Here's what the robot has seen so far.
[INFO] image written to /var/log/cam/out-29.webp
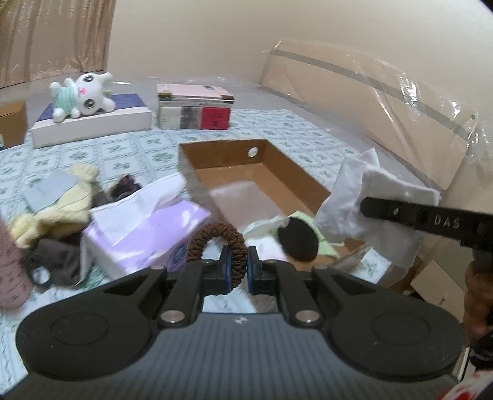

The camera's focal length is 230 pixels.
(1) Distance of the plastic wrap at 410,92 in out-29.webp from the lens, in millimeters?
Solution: The z-distance from the camera to the plastic wrap at 410,92 in out-29.webp is 906 millimeters.
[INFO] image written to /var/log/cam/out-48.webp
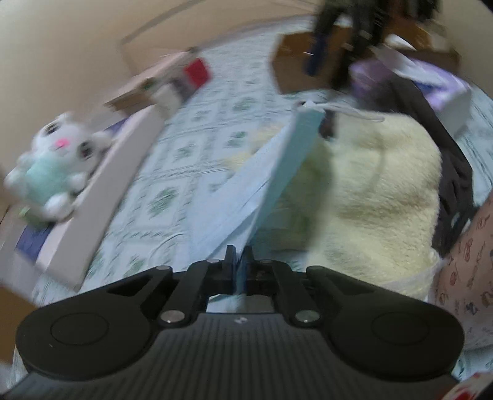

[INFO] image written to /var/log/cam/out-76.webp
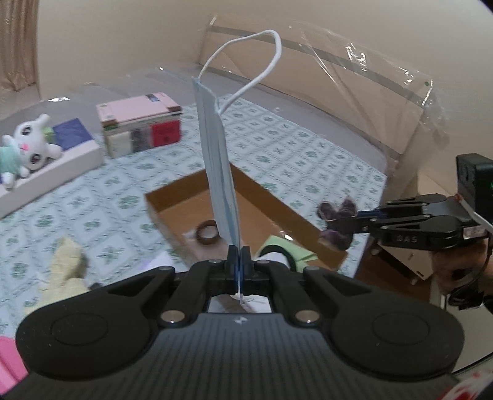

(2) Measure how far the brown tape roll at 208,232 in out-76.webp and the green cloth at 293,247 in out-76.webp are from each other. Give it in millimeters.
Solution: The brown tape roll at 208,232 in out-76.webp and the green cloth at 293,247 in out-76.webp are 168 millimeters apart.
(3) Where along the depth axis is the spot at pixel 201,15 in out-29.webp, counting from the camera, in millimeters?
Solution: In camera coordinates, the spot at pixel 201,15 in out-29.webp has a depth of 1187 millimeters.
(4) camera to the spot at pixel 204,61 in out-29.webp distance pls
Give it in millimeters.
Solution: In camera coordinates, the spot at pixel 204,61 in out-29.webp has a depth of 1423 millimeters.
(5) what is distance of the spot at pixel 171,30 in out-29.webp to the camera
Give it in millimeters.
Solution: Relative to the camera, the spot at pixel 171,30 in out-29.webp sits at a depth of 1158 millimeters.
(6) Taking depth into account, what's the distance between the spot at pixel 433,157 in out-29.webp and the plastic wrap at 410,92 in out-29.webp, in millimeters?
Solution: In the real scene, the spot at pixel 433,157 in out-29.webp and the plastic wrap at 410,92 in out-29.webp are separated by 371 millimeters, point to point.
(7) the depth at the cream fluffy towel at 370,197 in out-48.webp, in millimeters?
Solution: The z-distance from the camera to the cream fluffy towel at 370,197 in out-48.webp is 138 millimeters.
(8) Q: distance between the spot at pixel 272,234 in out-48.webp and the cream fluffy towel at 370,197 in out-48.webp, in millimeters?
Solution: The 3D distance between the spot at pixel 272,234 in out-48.webp and the cream fluffy towel at 370,197 in out-48.webp comes to 83 millimeters.
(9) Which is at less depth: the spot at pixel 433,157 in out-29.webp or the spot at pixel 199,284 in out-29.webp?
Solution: Checking the spot at pixel 433,157 in out-29.webp against the spot at pixel 199,284 in out-29.webp, the one with less depth is the spot at pixel 199,284 in out-29.webp.
